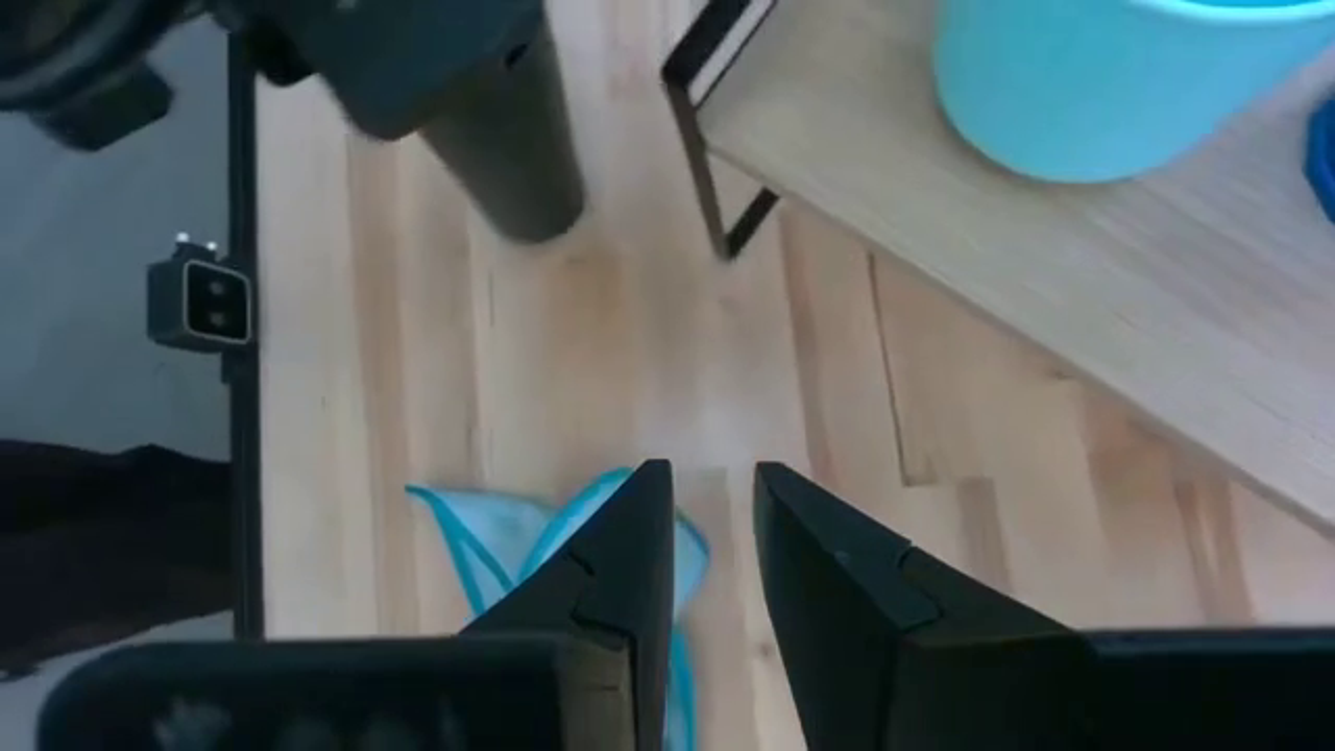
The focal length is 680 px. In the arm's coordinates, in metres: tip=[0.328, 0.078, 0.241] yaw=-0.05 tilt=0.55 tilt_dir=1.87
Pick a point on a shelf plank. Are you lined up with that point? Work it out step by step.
Shelf plank: pixel (1160, 272)
Going straight down, the gripper lands at: (784, 485)
Error right in the picture ≈ 0.116 m
Error up in the picture ≈ 0.063 m
Picture right, in the arm's axes = (cos(yaw), sin(yaw)) = (cos(-0.05), sin(-0.05)) = (0.999, -0.050)
Picture up, in the arm's axes = (-sin(yaw), cos(yaw)) = (0.050, 0.999)
Move = error right × picture right + error up × picture up = 0.116 × (0.999, -0.050) + 0.063 × (0.050, 0.999) = (0.119, 0.057) m
New position = tip + move = (0.328, 0.078) + (0.119, 0.057) = (0.447, 0.135) m
Distance to move = √(0.119² + 0.057²) = 0.132 m
Lined up (within 0.02 m)? 0.132 ≥ 0.02, so no
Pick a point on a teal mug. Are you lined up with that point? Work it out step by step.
Teal mug: pixel (1087, 84)
Going straight down, the gripper lands at: (784, 485)
Error right in the picture ≈ 0.077 m
Error up in the picture ≈ 0.090 m
Picture right, in the arm's axes = (cos(yaw), sin(yaw)) = (cos(-0.05), sin(-0.05)) = (0.999, -0.050)
Picture up, in the arm's axes = (-sin(yaw), cos(yaw)) = (0.050, 0.999)
Move = error right × picture right + error up × picture up = 0.077 × (0.999, -0.050) + 0.090 × (0.050, 0.999) = (0.081, 0.086) m
New position = tip + move = (0.328, 0.078) + (0.081, 0.086) = (0.409, 0.164) m
Distance to move = √(0.081² + 0.086²) = 0.118 m
Lined up (within 0.02 m)? 0.118 ≥ 0.02, so no
